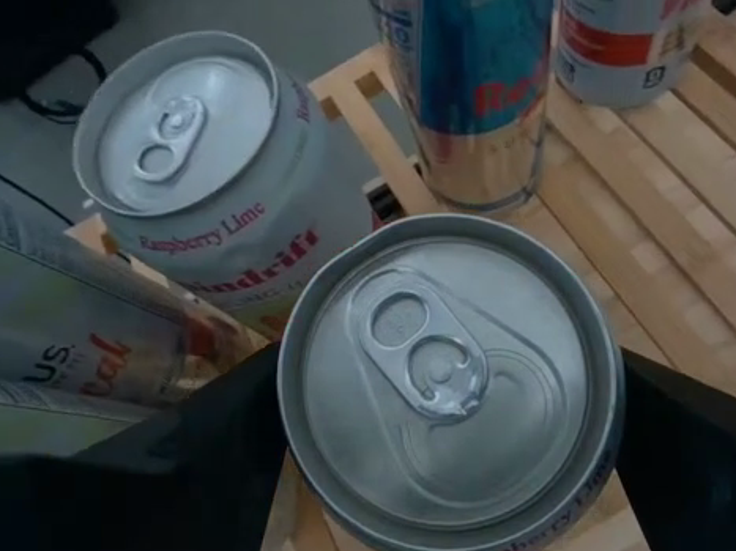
In the actual world, the surface at column 374, row 276 is how far from the surface at column 621, row 125 in inches? A rough figure will do. Number only.
Answer:
8
For this image, determine the depth of the surface at column 569, row 468. In inches, please. A rough figure will do. Number only.
Answer:
3
The surface at column 281, row 321 — depth in inches? A rough figure will do. Number only.
Answer:
7
Depth to the surface at column 670, row 406, please. In inches, please. A rough figure will do. Number only.
Answer:
3
how far away is the surface at column 621, row 125 from the camera in this shot
In inches, please. A rough figure will do. Number only.
Answer:
9
What depth does the camera see the surface at column 374, row 276 at in inches? A rough figure will do. Number only.
Answer:
3
nearer the camera? the surface at column 186, row 501 or the surface at column 369, row 114
Answer:
surface at column 186, row 501
